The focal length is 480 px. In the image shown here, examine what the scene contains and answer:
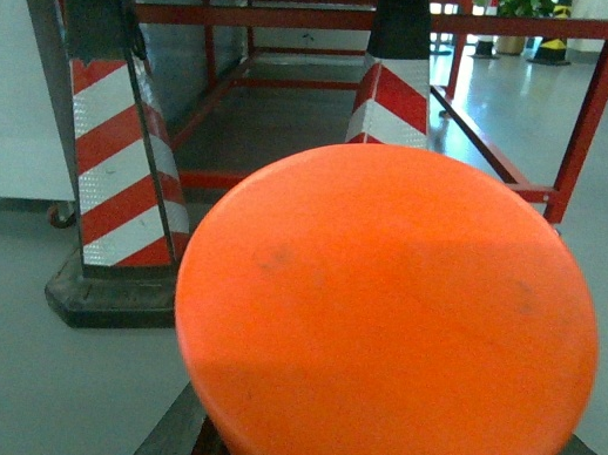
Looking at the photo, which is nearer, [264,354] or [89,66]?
[264,354]

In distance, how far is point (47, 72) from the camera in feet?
3.64

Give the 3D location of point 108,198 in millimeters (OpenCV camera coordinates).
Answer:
(-378, -55, 920)

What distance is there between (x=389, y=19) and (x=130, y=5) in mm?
453

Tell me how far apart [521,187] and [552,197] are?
0.09 meters

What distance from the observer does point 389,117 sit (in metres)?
0.92

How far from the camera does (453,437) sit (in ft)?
0.22

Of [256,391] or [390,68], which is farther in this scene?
[390,68]

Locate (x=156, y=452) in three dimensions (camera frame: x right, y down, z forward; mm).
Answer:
(-22, 34, 69)

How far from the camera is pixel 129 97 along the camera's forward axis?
857 mm

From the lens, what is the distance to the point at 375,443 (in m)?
0.07

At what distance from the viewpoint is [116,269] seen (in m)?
0.97

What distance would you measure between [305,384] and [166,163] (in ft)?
3.13

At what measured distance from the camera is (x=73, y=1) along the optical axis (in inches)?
31.42

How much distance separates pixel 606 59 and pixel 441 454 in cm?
133.3

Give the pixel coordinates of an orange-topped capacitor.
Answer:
(389, 317)

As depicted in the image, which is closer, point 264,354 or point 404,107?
point 264,354

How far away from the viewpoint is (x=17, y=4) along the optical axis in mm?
1035
